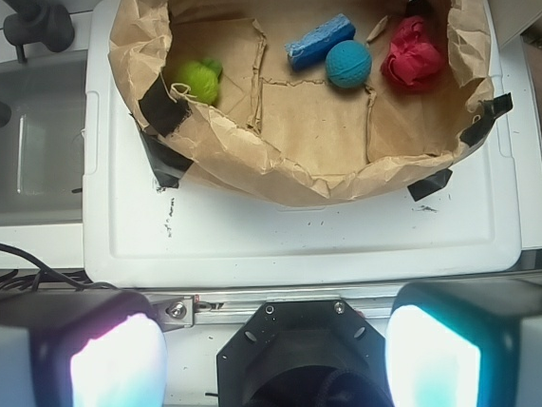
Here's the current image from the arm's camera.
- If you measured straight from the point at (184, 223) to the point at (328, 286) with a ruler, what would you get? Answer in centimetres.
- About 14.7 centimetres, straight-line.
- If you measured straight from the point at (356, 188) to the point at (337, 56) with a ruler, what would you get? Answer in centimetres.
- About 15.7 centimetres, straight-line.
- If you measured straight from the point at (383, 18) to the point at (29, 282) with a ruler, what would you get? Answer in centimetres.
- About 43.7 centimetres, straight-line.
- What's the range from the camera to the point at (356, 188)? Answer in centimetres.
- 17.0 centimetres.
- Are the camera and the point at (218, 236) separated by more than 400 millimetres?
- No.
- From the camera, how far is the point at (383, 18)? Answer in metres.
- Roughly 0.284 metres from the viewpoint.
